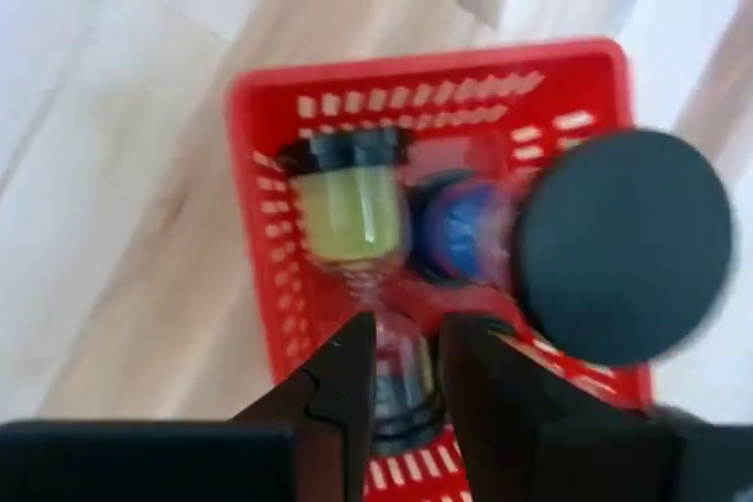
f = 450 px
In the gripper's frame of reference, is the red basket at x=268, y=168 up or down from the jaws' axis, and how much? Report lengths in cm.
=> 3.2 centimetres up
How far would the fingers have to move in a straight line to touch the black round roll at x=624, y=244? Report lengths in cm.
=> approximately 5.1 centimetres
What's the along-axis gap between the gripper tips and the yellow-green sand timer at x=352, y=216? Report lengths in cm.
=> approximately 2.9 centimetres
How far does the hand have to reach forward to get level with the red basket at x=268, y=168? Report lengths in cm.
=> approximately 3.7 centimetres
